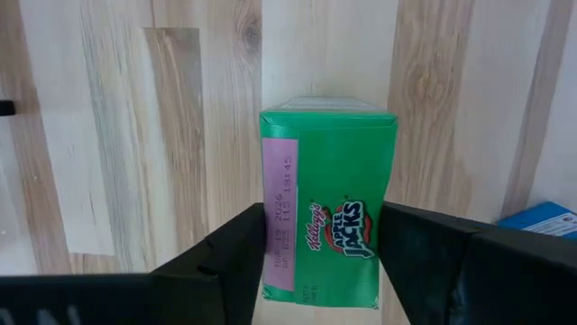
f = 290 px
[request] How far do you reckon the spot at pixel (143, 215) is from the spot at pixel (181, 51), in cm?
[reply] ~13.5cm.
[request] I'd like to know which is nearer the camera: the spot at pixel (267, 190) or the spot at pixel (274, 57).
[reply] The spot at pixel (267, 190).
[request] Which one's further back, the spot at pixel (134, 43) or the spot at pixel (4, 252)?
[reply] The spot at pixel (4, 252).
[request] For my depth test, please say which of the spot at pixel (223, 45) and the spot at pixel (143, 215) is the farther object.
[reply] The spot at pixel (143, 215).
